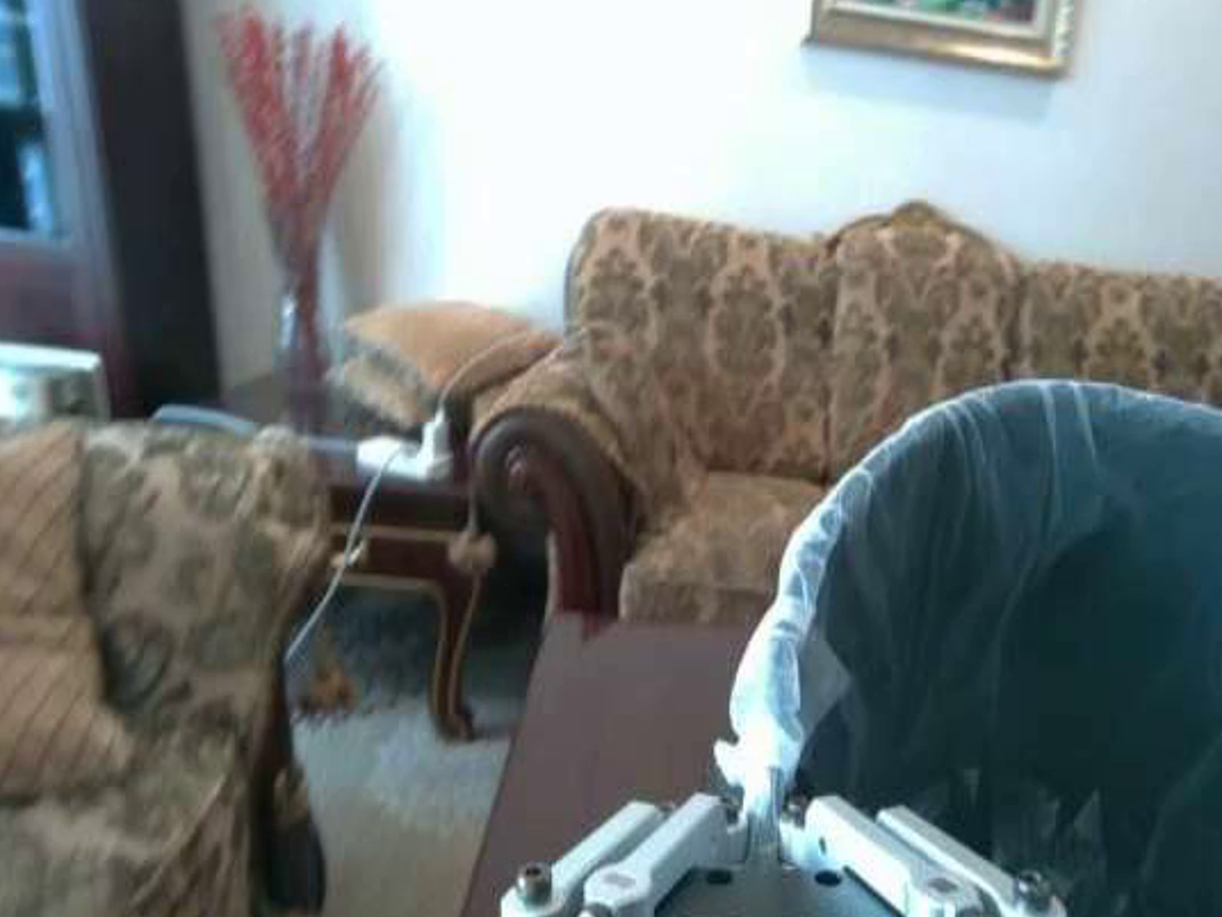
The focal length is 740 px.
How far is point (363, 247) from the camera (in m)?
2.291
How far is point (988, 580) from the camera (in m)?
0.273
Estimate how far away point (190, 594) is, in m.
1.002
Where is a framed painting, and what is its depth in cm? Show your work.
Location: (915, 28)
Opposite edges: (812, 29), (1072, 29)
Size in pixels = 1072 - 812 = 260 px
Actual size ≈ 79.4 cm
Distance from the camera = focal length · actual size / size in pixels = 740 · 79.4 / 260 = 226.0 cm
